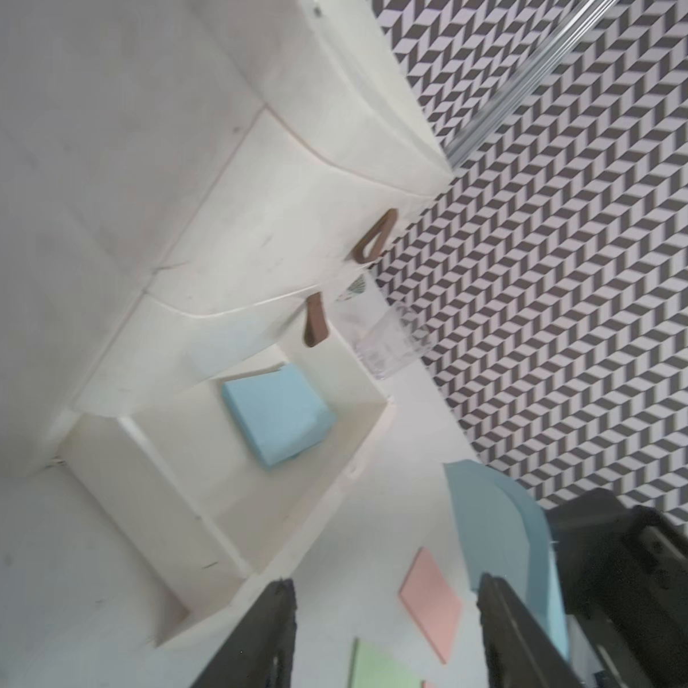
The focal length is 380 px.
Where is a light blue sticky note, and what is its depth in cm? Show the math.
Location: (282, 414)
Opposite edges: (260, 374), (303, 450)
Size in pixels = √((303 − 260)² + (450 − 374)²) = 87 px
Actual size ≈ 8.1 cm
Distance from the camera = focal length × actual size ÷ size in pixels = 380 × 8.1 ÷ 87 = 35.4 cm
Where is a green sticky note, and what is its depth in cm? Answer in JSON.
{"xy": [370, 667], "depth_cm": 31.1}
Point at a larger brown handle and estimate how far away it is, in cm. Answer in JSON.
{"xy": [382, 230], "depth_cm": 24.5}
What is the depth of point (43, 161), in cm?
13.6
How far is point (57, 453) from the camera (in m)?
0.228
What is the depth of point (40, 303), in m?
0.160
